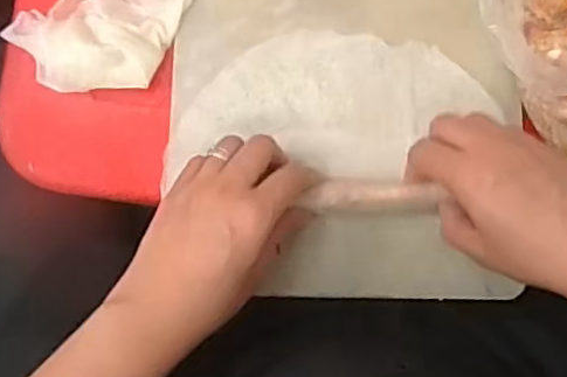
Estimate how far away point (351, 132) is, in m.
0.473
